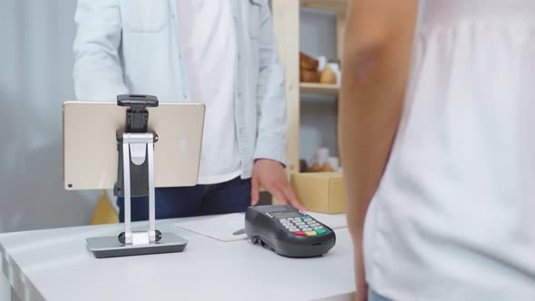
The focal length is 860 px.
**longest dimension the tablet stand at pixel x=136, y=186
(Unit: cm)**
about 26.5 cm

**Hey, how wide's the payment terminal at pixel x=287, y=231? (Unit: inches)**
about 3.1 in

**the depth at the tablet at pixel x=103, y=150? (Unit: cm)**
about 145.9 cm

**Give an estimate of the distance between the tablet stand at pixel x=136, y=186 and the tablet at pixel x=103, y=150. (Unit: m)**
about 0.082 m

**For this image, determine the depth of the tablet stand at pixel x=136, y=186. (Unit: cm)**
about 145.9 cm

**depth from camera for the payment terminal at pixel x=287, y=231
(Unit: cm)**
about 135.5 cm

